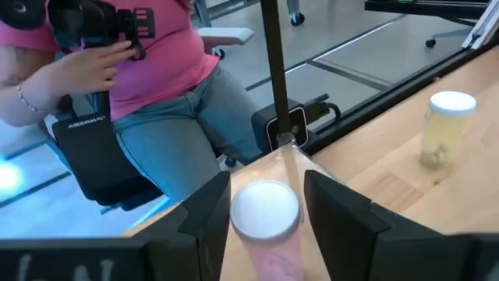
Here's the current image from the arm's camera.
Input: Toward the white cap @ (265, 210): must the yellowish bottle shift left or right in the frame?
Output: left
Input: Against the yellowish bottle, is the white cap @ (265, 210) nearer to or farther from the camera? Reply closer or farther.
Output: closer
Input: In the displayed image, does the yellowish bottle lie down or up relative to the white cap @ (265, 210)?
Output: up
